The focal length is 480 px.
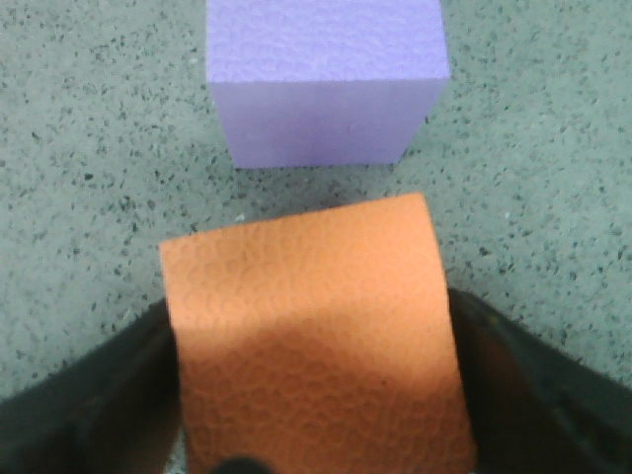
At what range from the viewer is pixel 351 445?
0.092 meters

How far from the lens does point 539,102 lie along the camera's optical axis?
18.8 cm

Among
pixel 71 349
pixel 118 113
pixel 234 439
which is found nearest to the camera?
pixel 234 439

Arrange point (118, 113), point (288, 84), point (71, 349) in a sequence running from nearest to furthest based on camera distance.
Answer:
point (288, 84) → point (71, 349) → point (118, 113)

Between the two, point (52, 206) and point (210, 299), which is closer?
point (210, 299)

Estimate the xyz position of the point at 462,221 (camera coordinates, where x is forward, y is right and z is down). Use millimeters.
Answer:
(173, 52, 2)

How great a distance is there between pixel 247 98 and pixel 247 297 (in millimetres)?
54

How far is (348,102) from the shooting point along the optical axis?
0.423 feet

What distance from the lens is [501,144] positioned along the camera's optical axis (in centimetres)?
18.2

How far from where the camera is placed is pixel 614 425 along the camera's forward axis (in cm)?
6.4

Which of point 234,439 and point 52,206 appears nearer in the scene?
point 234,439

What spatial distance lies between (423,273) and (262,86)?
0.059 m

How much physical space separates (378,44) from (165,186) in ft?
0.296

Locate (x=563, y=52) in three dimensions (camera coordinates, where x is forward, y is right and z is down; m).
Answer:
(0.194, 0.098, -0.065)

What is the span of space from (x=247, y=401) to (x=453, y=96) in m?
0.140

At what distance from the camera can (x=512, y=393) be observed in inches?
3.26

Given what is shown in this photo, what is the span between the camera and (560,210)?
0.578 ft

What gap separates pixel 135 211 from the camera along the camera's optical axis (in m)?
0.168

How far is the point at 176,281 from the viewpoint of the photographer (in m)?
0.097

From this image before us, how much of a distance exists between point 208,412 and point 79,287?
0.296 feet

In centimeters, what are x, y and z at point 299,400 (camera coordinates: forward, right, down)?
(9.3, -0.3, 3.5)

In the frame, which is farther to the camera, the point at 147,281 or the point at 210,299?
the point at 147,281
